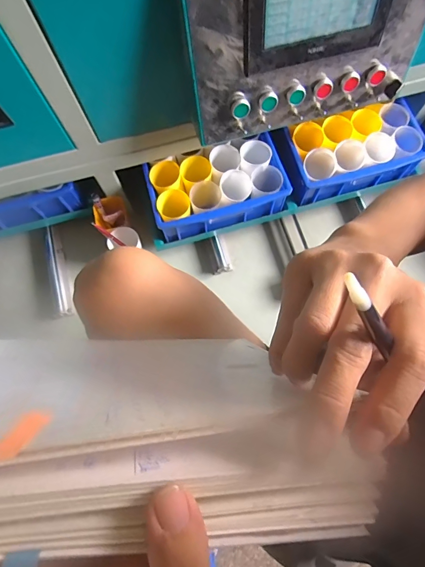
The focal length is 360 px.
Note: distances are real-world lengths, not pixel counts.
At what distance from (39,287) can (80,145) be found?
13.70 inches

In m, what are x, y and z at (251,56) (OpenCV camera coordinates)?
(0.053, -0.308, 0.482)

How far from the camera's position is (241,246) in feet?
2.716

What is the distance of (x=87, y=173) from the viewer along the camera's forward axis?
0.692 meters

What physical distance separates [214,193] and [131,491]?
630 millimetres

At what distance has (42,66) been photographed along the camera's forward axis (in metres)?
0.474

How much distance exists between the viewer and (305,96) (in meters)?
0.558

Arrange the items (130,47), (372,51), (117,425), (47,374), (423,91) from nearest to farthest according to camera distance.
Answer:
(117,425), (47,374), (130,47), (372,51), (423,91)

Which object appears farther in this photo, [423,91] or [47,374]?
[423,91]

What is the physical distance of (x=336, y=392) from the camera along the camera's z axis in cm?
14.6

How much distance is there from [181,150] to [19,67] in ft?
0.972

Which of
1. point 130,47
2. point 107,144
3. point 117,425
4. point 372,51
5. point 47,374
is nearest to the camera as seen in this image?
point 117,425

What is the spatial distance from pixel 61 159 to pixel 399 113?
686 mm

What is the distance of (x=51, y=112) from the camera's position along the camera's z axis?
544mm

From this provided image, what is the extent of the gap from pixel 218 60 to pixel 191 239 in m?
0.365

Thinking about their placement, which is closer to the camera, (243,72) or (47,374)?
(47,374)

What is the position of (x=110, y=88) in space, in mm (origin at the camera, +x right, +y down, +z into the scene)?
(-149, -286, 528)

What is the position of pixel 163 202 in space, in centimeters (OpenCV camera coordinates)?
(-9.5, -15.8, 70.0)

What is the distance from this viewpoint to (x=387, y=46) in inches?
20.98

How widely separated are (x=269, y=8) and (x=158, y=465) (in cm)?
51.6

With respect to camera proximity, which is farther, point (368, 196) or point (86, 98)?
point (368, 196)

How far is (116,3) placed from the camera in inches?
16.65

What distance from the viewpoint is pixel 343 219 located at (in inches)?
33.27
